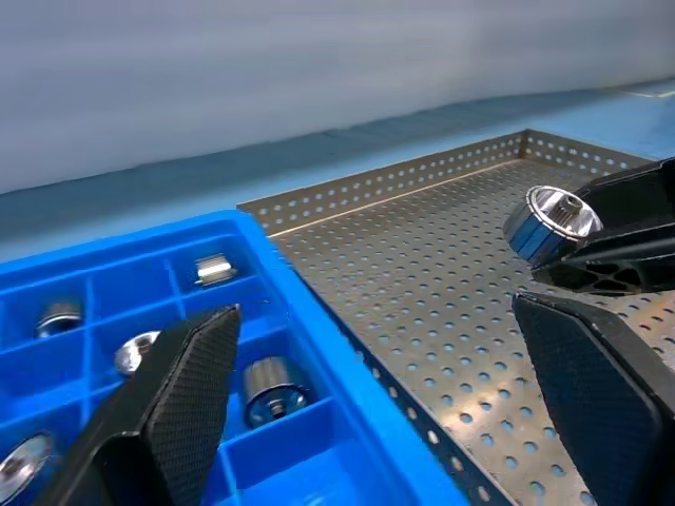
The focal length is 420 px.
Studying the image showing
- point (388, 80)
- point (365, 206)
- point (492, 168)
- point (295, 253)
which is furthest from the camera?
point (388, 80)

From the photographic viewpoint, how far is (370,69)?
65.2 centimetres

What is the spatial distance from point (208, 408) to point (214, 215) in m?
0.24

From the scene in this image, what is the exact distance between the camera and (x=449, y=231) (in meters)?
0.39

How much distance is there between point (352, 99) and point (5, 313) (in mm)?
550

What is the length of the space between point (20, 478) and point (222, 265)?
15.4cm

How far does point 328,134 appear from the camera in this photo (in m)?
0.64

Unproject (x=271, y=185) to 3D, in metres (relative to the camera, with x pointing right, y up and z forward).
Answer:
(-0.080, 0.086, 0.490)

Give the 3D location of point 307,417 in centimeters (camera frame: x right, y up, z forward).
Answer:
(-1.4, -7.1, 18.2)

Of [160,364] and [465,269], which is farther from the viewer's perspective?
[465,269]

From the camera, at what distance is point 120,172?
0.53 meters

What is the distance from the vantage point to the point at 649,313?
0.952ft

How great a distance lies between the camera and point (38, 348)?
0.735ft

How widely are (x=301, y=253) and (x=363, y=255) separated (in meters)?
0.06

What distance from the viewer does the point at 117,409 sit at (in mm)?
64

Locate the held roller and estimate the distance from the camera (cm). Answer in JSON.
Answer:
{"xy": [552, 221], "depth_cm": 16.0}

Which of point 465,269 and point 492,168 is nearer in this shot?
point 465,269

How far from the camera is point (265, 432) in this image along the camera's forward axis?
17.5 centimetres
